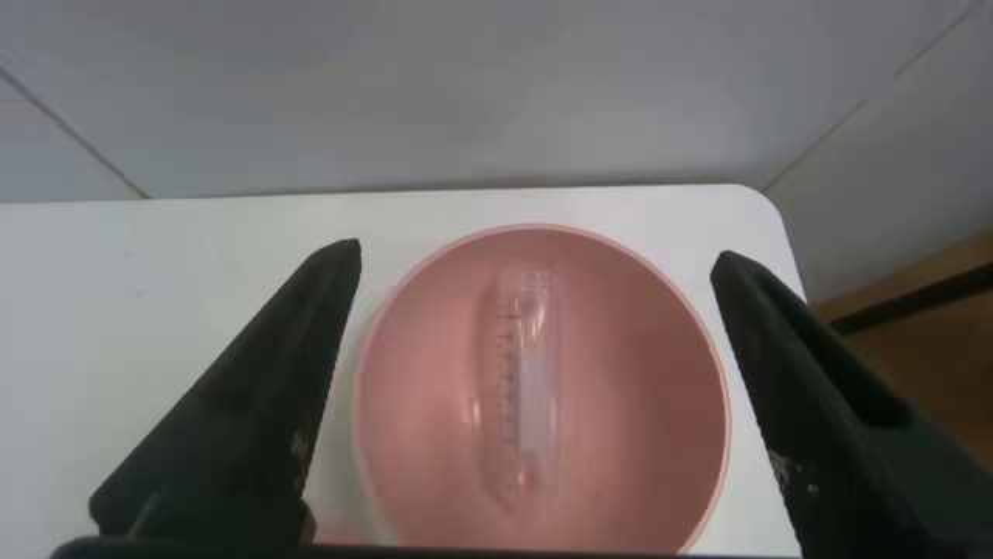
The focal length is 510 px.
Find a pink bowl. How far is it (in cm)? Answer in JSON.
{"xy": [643, 420], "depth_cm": 23.8}
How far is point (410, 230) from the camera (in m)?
0.29
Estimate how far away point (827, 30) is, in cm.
21.4
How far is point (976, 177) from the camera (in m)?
0.38
